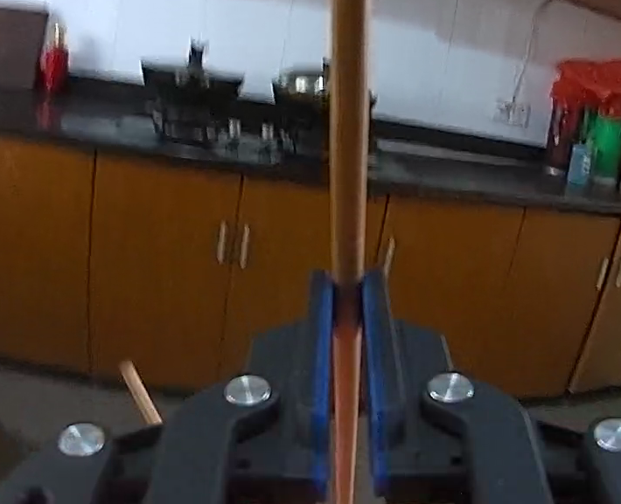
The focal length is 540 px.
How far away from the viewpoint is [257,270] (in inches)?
55.35

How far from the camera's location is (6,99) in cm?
143.3

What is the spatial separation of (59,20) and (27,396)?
1.25 meters

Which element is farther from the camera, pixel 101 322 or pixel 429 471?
pixel 101 322

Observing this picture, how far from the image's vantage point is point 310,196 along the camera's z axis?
135.0 centimetres

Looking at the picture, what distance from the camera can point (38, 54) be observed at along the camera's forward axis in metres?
1.59

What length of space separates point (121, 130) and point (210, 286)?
474mm

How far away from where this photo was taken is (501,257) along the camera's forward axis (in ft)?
4.87

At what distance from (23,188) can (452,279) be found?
1.20 m

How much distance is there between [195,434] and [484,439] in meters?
0.04

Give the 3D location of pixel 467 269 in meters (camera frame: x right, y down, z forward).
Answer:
(0.442, 0.057, 1.483)

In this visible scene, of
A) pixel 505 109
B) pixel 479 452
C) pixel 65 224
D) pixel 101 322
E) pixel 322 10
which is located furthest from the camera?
pixel 505 109

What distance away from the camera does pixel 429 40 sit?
179.6cm

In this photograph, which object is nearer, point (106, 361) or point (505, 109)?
point (106, 361)

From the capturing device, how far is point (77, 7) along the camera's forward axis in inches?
63.24

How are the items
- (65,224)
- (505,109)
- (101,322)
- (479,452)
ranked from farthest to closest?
(505,109), (101,322), (65,224), (479,452)

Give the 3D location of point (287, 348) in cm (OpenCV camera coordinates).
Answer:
(-0.4, 1.9, 10.1)

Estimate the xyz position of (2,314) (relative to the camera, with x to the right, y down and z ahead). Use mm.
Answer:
(-890, 217, 1373)

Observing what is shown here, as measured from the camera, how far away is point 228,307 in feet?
4.71

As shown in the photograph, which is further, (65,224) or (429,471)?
(65,224)

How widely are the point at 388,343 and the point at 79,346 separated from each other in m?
1.52

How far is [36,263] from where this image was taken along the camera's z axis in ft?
4.36

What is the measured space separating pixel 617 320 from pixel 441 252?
2.506 feet
